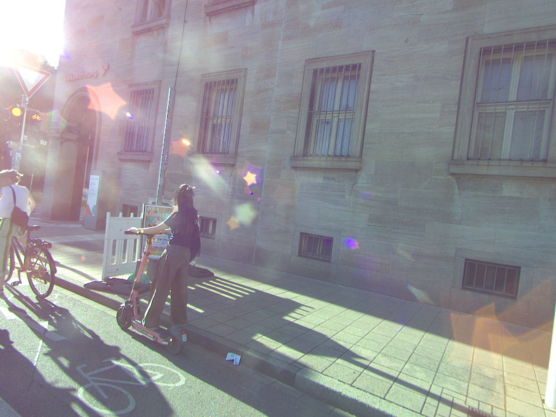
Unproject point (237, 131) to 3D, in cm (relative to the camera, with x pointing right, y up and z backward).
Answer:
(-103, 190, -893)

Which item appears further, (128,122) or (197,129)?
(128,122)

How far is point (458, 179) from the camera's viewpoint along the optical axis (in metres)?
6.14

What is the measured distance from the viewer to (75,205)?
1467 cm

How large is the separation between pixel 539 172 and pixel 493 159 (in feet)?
2.26

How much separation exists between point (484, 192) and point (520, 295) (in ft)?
5.69

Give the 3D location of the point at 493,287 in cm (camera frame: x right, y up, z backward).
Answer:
(376, -133, -586)

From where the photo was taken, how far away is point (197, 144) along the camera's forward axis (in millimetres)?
9590

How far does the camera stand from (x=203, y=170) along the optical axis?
9504 millimetres

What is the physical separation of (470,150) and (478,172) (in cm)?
52

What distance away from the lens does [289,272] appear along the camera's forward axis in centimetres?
781

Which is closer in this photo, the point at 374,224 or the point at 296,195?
the point at 374,224

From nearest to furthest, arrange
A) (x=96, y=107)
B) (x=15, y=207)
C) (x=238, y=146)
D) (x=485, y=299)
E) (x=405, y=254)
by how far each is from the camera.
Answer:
(x=15, y=207) → (x=485, y=299) → (x=405, y=254) → (x=238, y=146) → (x=96, y=107)

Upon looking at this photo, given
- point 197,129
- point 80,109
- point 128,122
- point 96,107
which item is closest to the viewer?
point 197,129

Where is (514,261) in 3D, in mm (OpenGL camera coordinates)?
(3919, -847, -5572)

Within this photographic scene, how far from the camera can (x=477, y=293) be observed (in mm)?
5782

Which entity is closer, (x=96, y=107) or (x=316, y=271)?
(x=316, y=271)

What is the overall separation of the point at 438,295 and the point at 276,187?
4.10 meters

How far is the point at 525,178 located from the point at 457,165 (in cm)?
104

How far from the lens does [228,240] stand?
8.84 meters

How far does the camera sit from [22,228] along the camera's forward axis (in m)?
4.84

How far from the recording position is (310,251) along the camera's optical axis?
7817mm

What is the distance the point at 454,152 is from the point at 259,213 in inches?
174
